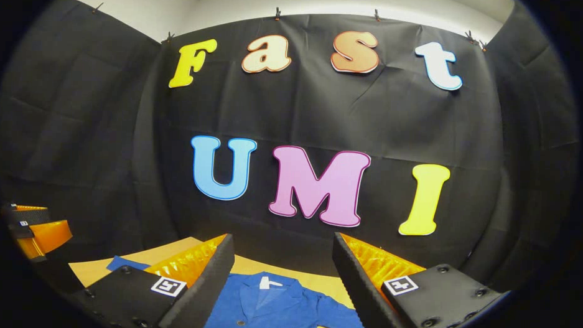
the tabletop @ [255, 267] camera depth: 79.0 cm
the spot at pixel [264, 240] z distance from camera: 83.3 cm
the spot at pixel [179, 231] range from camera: 102.4 cm
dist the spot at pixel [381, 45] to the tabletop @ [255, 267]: 123.5 cm
